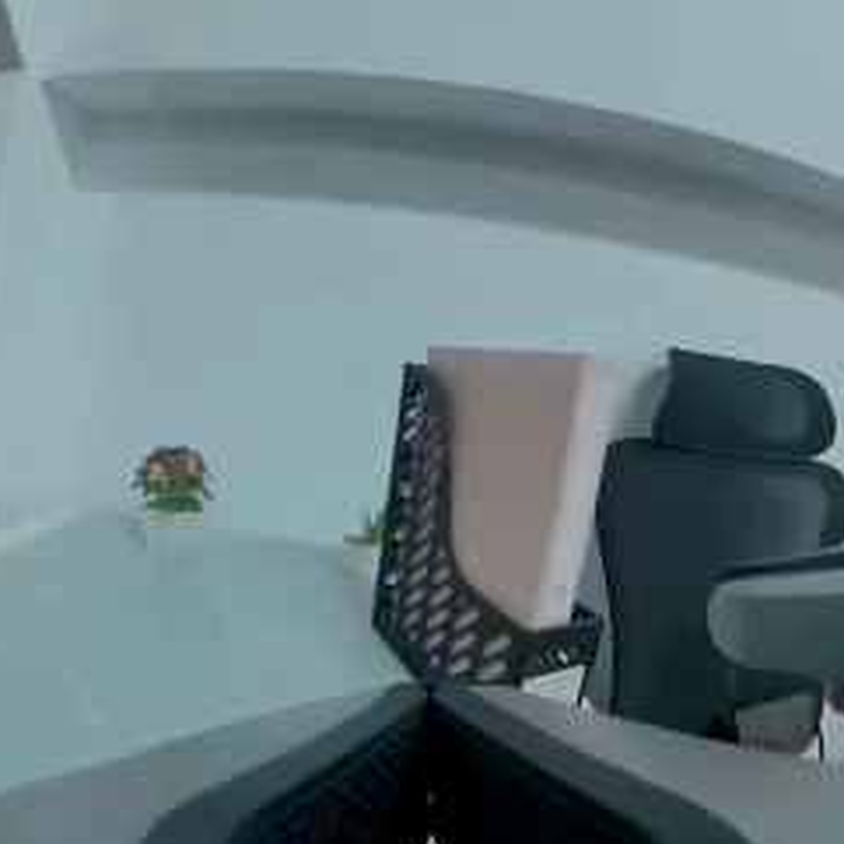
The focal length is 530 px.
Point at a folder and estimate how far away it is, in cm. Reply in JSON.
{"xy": [516, 474], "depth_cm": 40.5}
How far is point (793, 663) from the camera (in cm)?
11.9
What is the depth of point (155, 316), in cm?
85.9
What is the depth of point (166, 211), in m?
0.843
